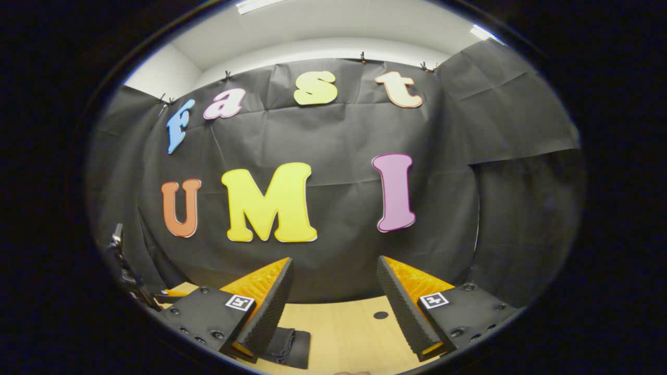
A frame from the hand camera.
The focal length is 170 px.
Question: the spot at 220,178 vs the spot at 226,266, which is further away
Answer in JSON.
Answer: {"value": "spot at 220,178"}

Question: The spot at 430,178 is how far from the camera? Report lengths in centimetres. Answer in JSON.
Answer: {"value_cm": 66.6}

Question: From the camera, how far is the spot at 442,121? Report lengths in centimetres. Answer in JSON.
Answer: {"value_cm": 71.7}

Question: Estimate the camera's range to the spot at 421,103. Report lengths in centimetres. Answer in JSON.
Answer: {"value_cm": 74.3}

